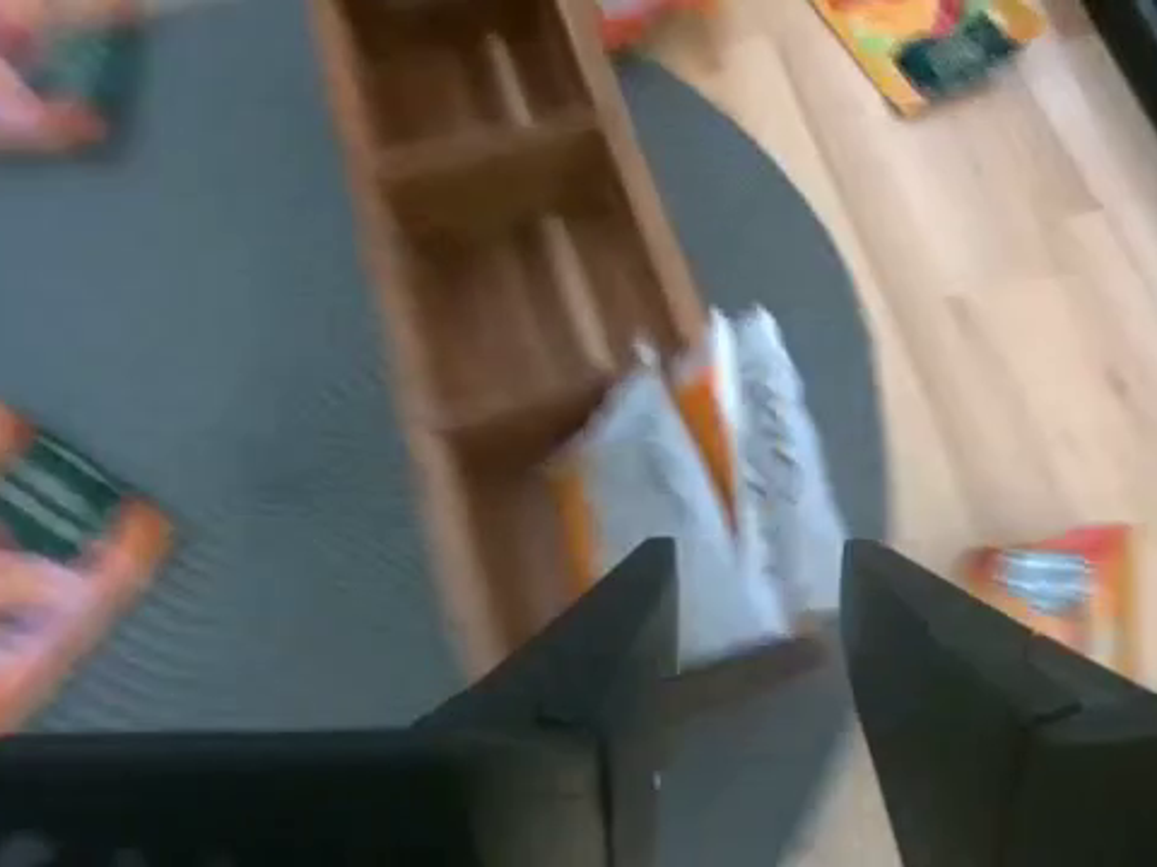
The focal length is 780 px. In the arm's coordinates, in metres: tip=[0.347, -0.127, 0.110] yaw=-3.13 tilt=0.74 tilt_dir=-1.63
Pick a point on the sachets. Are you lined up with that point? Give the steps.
Sachets: pixel (750, 629)
Where the gripper would land if lowered vertically: (732, 623)
Offset right in the image: about 0.004 m
Offset up in the image: about -0.001 m
Image right, in the arm's axes = (cos(yaw), sin(yaw)) = (cos(-3.13), sin(-3.13)) = (-1.000, -0.012)
Image up, in the arm's axes = (-sin(yaw), cos(yaw)) = (0.012, -1.000)
Move = offset right * image right + offset up * image up = 0.004 * (-1.000, -0.012) + (-0.001) * (0.012, -1.000) = (-0.004, 0.001) m
Goal = tip + move = (0.347, -0.127) + (-0.004, 0.001) = (0.343, -0.126) m
Distance to move = sqrt((-0.004)^2 + 0.001^2) = 0.004 m
Lined up (within 0.02 m)? 0.004 < 0.02, so yes
